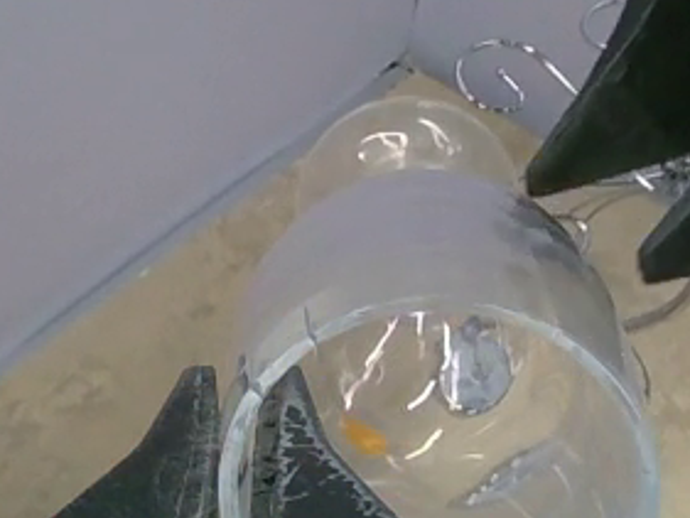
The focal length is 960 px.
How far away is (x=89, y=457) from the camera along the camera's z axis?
72.0 cm

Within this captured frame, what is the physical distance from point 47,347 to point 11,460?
0.106m

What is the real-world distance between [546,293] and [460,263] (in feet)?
0.049

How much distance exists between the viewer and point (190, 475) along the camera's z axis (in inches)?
3.91

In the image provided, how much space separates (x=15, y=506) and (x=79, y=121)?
0.290 meters

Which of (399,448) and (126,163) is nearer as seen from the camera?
(399,448)

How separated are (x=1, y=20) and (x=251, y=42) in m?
0.280

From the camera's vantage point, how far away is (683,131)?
0.368 m

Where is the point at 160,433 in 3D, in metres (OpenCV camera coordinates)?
(-0.022, 0.021, 0.114)

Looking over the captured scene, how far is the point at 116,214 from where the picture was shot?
81.9 cm

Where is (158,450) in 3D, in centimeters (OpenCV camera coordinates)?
(-2.1, 2.1, 10.7)

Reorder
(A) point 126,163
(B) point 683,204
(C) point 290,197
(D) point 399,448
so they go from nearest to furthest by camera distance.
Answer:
(D) point 399,448 < (B) point 683,204 < (A) point 126,163 < (C) point 290,197

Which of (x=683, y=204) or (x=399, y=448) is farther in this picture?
(x=683, y=204)

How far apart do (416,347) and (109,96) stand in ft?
1.962

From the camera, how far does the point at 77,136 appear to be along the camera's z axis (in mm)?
729

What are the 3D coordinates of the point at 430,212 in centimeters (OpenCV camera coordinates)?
(1.6, -0.9, 18.1)

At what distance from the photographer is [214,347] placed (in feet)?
2.618

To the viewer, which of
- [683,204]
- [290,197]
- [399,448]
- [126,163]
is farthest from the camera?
[290,197]

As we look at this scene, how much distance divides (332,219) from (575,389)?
5.5 centimetres

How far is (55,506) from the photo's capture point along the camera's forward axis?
69.1 centimetres

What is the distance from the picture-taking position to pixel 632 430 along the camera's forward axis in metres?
0.159

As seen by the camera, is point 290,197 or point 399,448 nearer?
point 399,448

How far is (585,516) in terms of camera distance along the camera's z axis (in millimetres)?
169
